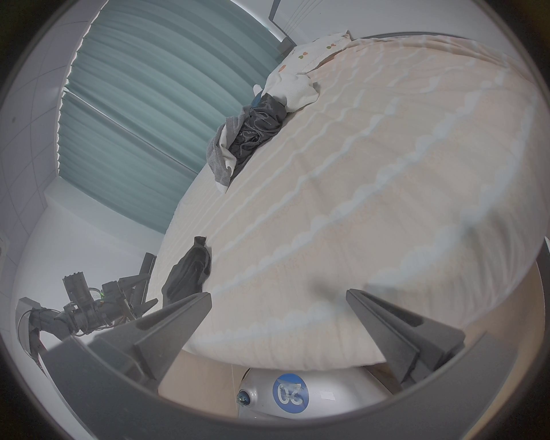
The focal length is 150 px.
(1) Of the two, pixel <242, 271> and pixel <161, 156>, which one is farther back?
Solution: pixel <161, 156>
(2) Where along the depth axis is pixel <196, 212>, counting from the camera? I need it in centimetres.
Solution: 61.9 centimetres
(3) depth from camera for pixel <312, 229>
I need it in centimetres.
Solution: 15.9 centimetres
